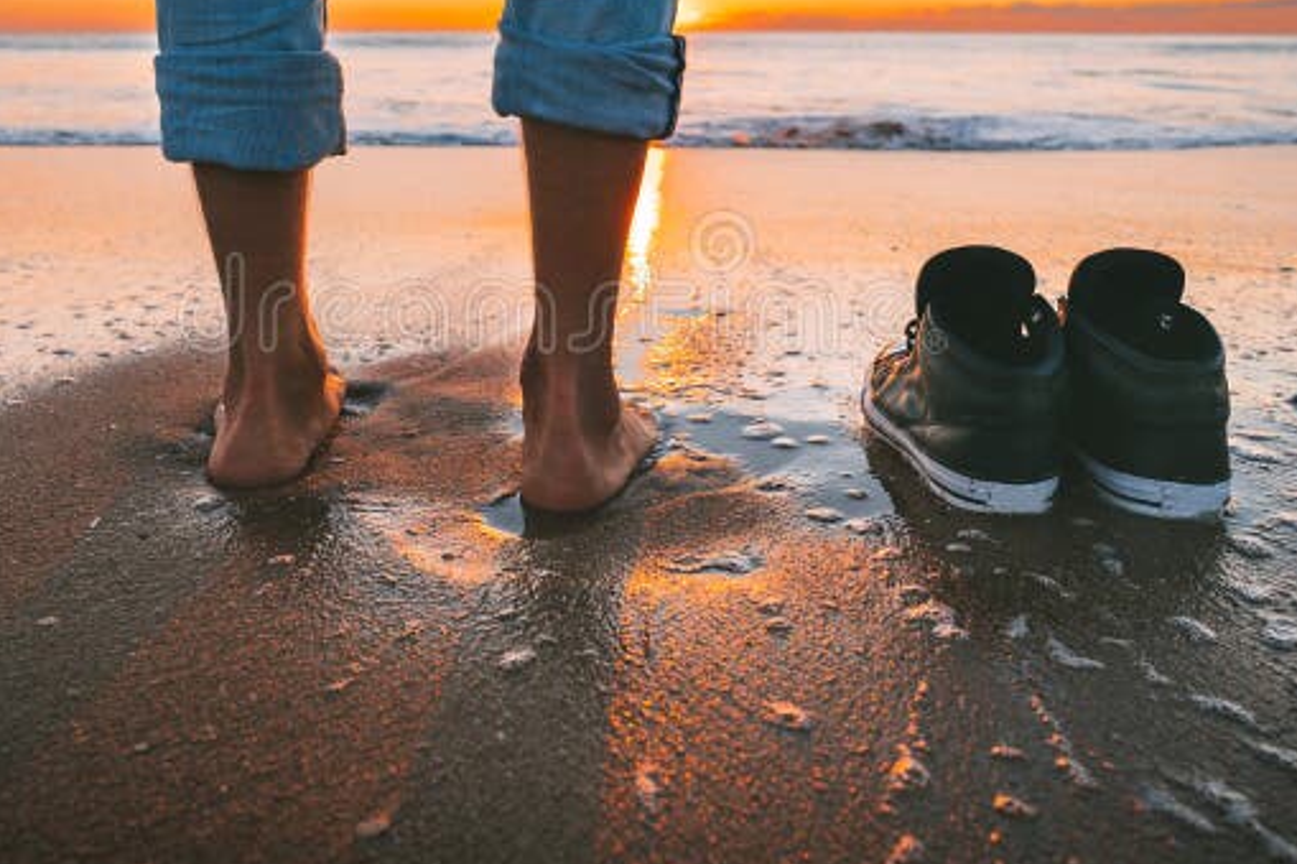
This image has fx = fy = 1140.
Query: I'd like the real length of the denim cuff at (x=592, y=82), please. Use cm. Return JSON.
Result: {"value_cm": 11.5}
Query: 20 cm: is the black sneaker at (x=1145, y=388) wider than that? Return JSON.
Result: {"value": false}
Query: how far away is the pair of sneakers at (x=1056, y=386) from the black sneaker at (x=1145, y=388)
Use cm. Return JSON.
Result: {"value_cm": 5.3}
